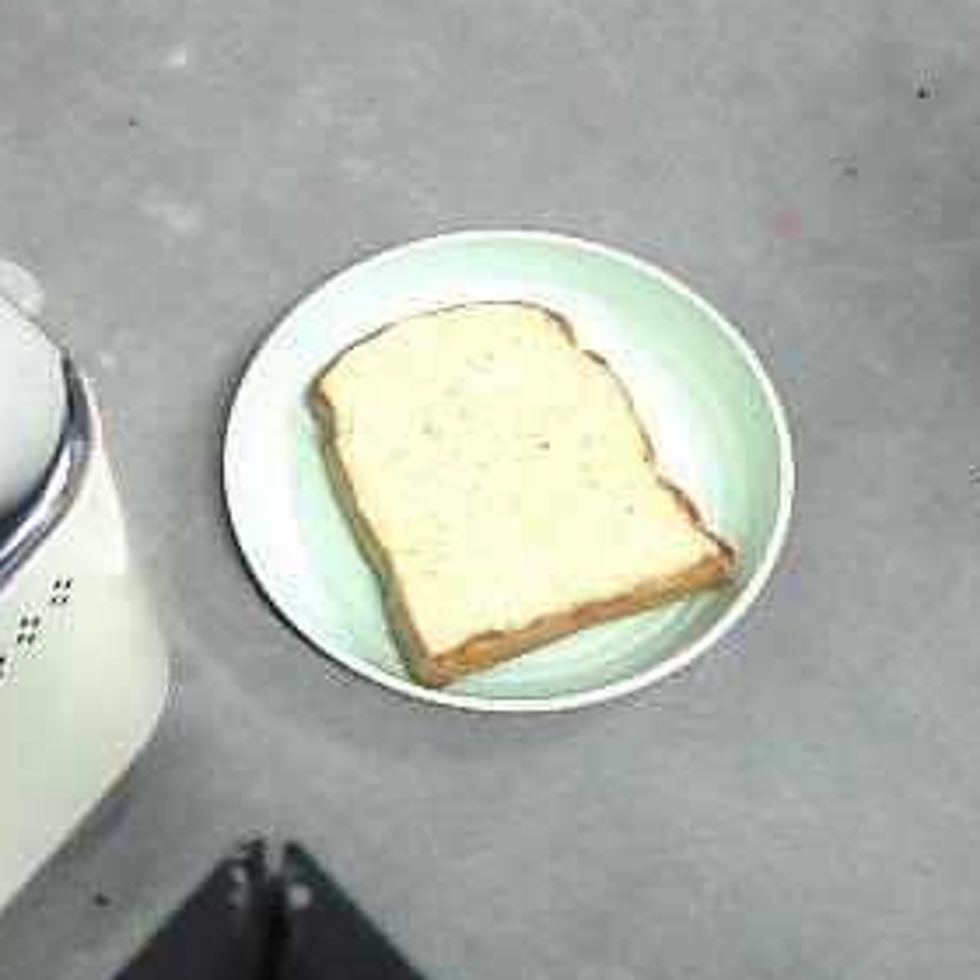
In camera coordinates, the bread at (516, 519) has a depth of 0.57 m.
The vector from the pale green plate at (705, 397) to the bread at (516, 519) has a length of 0.09 m.
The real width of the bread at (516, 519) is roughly 0.11 m.
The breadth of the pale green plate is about 0.20 m.
